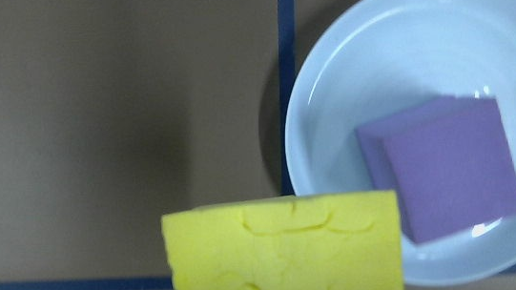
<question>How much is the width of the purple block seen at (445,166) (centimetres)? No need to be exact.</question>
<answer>7</answer>
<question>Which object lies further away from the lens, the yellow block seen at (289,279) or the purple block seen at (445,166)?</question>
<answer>purple block</answer>
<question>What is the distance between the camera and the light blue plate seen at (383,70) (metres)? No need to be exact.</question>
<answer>0.27</answer>
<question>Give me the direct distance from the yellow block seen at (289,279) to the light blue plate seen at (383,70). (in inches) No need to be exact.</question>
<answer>7</answer>
